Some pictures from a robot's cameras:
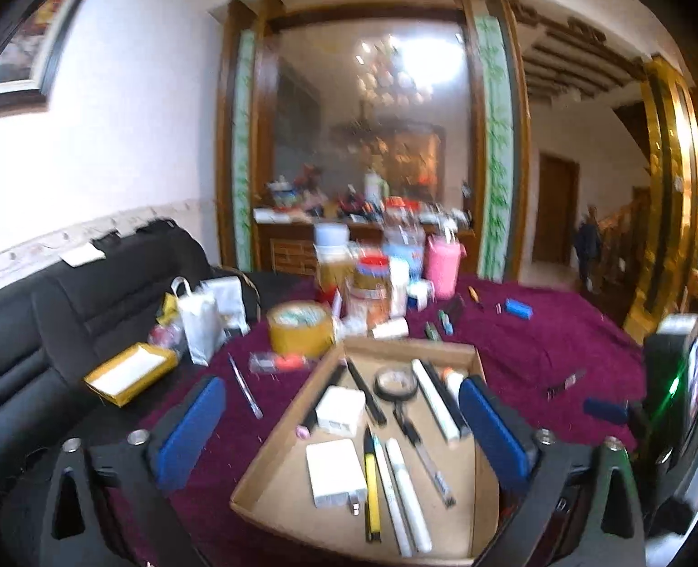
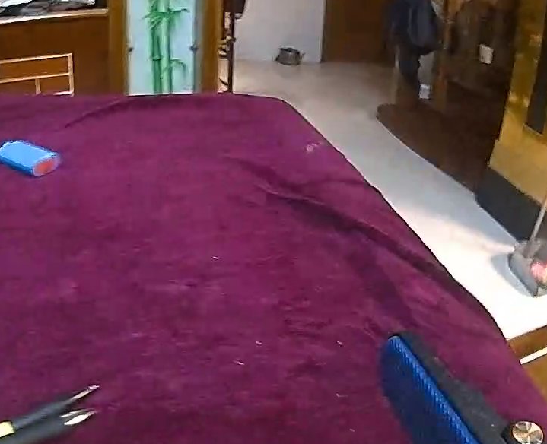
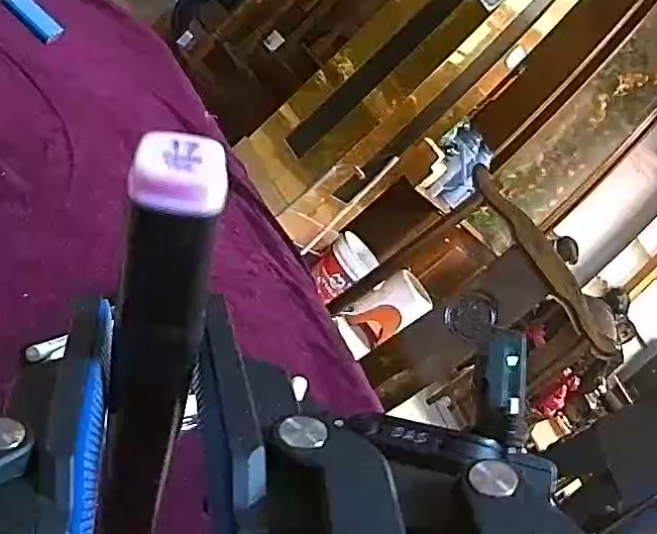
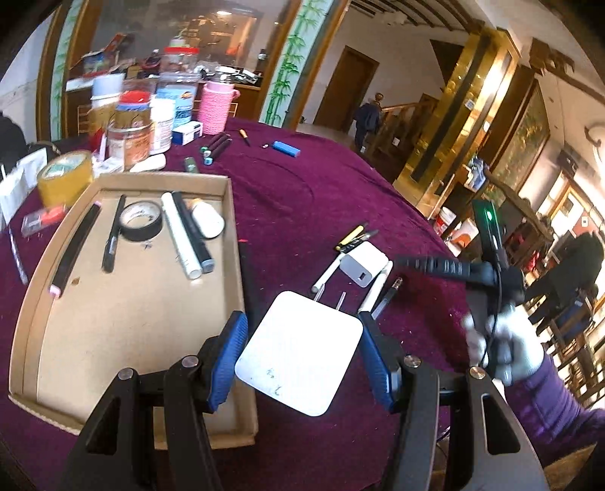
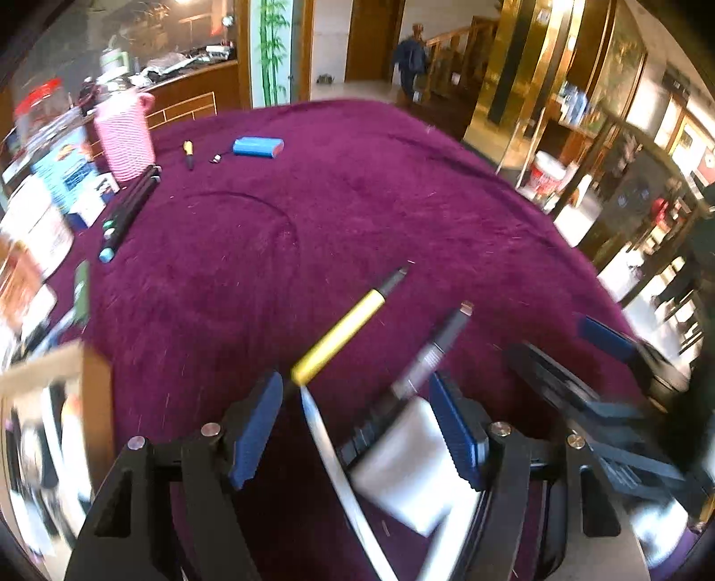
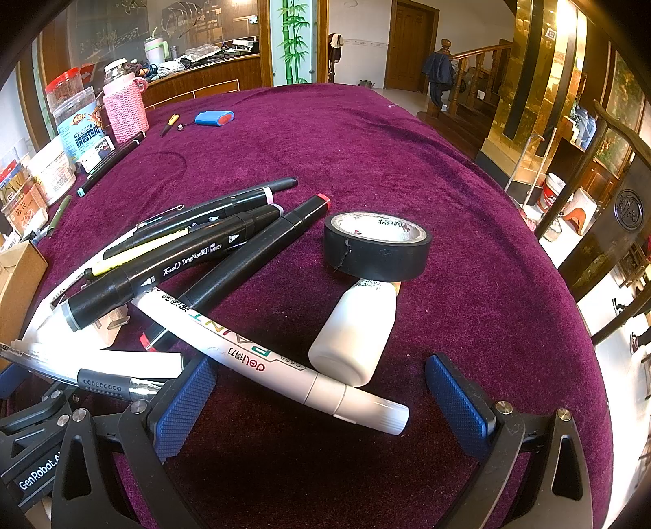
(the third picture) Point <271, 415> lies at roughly 0.3 feet from the camera.
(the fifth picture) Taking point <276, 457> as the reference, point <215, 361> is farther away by 0.1 feet.
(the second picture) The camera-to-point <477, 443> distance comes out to 0.2 feet.
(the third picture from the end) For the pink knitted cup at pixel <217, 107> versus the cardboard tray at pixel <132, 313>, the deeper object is the pink knitted cup.
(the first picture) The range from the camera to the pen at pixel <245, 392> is 1.1 feet.
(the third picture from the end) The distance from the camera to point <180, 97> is 1.2 feet.
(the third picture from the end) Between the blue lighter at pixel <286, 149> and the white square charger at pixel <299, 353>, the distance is 1.8 feet.
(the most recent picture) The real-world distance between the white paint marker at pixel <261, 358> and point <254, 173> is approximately 0.6 feet.
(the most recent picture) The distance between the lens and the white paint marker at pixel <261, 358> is 0.3 feet.
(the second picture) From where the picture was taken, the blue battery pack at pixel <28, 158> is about 1.3 feet away.
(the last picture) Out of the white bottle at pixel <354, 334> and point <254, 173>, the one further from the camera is point <254, 173>.
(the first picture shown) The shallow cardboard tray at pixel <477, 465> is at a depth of 0.7 feet.
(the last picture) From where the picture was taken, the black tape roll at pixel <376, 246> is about 0.3 feet away.
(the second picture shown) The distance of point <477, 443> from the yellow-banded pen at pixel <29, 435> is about 0.6 feet.
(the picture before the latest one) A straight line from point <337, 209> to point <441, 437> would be 0.7 feet long.
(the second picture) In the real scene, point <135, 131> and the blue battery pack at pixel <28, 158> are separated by 0.5 feet, point to point.
